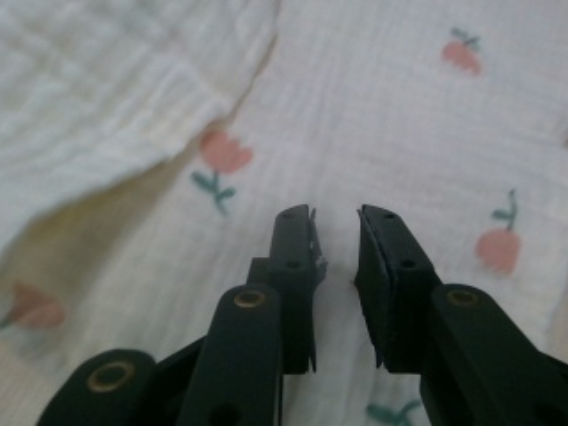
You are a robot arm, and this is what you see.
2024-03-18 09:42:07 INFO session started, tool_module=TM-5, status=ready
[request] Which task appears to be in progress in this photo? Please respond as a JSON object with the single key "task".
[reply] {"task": "folding or unfolding a cloth"}
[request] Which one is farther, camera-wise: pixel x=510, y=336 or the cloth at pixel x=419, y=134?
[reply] The cloth at pixel x=419, y=134
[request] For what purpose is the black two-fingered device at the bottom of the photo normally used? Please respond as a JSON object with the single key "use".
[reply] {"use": "grasping and holding objects"}
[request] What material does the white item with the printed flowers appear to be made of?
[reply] Thin, crinkled woven fabric
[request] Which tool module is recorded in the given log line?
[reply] TM-5
